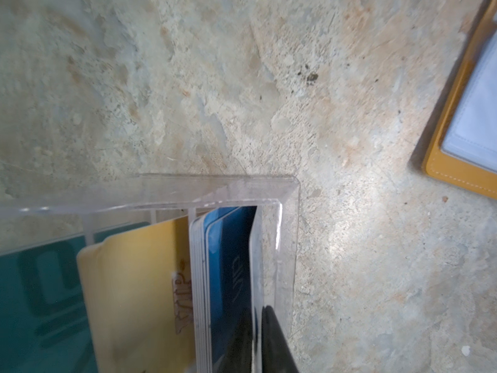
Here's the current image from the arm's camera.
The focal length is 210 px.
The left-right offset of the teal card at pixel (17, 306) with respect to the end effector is 0.077 m left.
